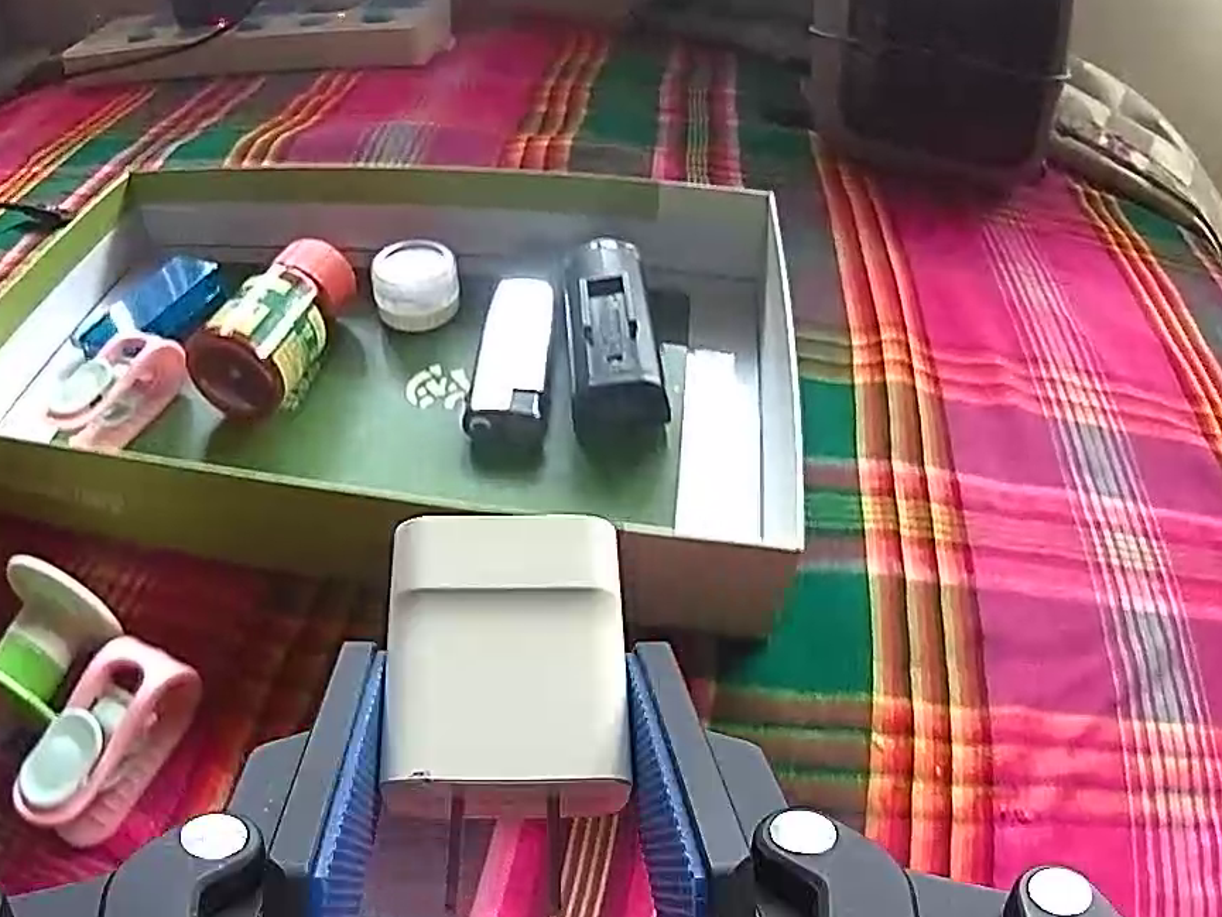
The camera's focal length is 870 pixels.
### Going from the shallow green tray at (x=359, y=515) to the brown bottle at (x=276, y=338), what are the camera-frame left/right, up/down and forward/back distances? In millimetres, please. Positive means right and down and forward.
[-32, -46, 48]

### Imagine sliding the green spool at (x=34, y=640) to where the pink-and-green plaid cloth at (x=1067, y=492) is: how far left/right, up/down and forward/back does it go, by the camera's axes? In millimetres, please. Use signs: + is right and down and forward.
[275, -30, 46]

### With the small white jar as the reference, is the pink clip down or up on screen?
down

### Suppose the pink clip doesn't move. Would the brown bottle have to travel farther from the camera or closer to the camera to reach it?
closer

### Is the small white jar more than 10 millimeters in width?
yes

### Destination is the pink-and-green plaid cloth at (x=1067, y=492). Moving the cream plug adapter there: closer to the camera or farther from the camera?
farther

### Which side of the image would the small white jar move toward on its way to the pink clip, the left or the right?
left

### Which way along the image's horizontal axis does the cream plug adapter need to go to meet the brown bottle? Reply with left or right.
left

